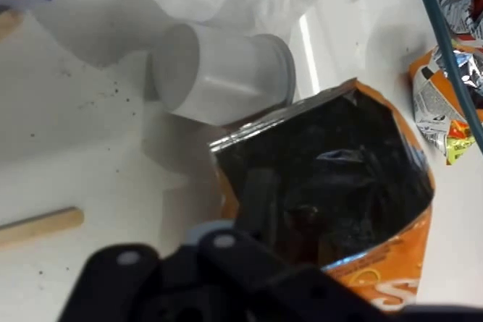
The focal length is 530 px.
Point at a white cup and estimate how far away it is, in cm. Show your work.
Position in the image: (221, 71)
Edge pixels: (152, 67), (295, 87)
Size in the image = √((295 − 152)² + (87 − 67)²) = 144 px
True size ≈ 5.9 cm
Distance = focal length × true size ÷ size in the image = 530 × 5.9 ÷ 144 = 21.7 cm
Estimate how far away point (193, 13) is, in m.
0.217
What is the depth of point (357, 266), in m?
0.194
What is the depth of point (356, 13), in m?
0.396
